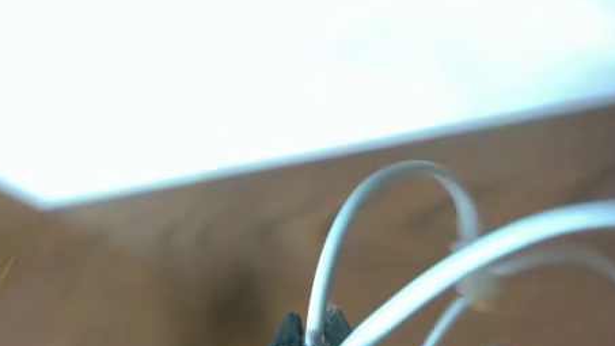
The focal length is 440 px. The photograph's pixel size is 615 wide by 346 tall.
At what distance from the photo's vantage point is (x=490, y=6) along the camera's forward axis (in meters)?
0.338

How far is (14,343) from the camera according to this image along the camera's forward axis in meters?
0.745

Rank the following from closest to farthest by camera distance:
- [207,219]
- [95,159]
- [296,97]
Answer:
[296,97] → [207,219] → [95,159]

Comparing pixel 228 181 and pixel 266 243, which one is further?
pixel 228 181

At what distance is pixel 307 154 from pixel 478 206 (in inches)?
9.14

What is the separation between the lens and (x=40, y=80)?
59.7 cm

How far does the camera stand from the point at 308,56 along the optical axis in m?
0.431

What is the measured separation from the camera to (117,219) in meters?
0.752

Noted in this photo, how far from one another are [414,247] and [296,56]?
214 mm

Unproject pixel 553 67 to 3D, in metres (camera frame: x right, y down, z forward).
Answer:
(0.204, -0.088, 0.372)

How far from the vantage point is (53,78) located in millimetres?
584

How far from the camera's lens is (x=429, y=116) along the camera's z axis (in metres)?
0.463

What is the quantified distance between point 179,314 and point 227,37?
33.4cm

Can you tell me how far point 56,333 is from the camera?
2.230 feet

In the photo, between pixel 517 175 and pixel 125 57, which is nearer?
pixel 517 175

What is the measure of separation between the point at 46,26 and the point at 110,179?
15.73 inches

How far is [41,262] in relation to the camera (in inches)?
33.21

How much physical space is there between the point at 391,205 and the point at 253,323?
0.192 meters

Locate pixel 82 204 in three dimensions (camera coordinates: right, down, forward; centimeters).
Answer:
(-45.0, 6.3, 86.7)

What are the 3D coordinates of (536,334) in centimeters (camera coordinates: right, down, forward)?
(16.3, 11.5, 30.8)

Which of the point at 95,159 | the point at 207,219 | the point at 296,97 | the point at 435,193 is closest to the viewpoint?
the point at 435,193

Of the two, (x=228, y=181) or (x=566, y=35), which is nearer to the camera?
(x=566, y=35)

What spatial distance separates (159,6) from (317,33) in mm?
153
